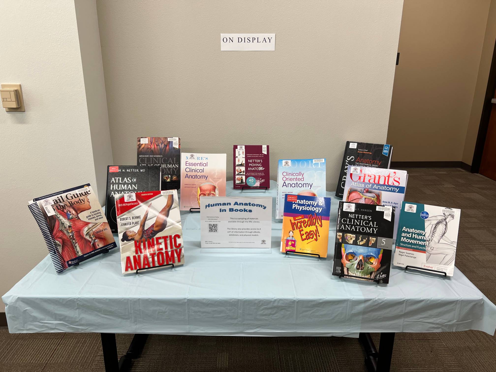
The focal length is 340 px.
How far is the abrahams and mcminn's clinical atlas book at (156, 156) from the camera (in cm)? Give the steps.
Edges: (161, 137), (161, 189)
Real size ≈ 30.1 cm
Size in pixels = 189 − 137 = 52 px
Distance from the camera = focal length × real size / size in pixels = 340 × 30.1 / 52 = 196.8 cm
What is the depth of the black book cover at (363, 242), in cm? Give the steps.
Edges: (367, 204), (360, 280)
Real size ≈ 27.6 cm
Size in pixels = √((367 − 360)² + (280 − 204)²) = 76 px
Distance from the camera = focal length × real size / size in pixels = 340 × 27.6 / 76 = 123.5 cm
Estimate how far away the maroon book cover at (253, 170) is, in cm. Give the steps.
Edges: (251, 145), (251, 189)
Real size ≈ 26.6 cm
Size in pixels = 189 − 145 = 44 px
Distance from the camera = focal length × real size / size in pixels = 340 × 26.6 / 44 = 205.5 cm
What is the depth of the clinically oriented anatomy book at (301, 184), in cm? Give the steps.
Edges: (281, 159), (281, 219)
Real size ≈ 30.3 cm
Size in pixels = 219 − 159 = 60 px
Distance from the camera = focal length × real size / size in pixels = 340 × 30.3 / 60 = 171.7 cm
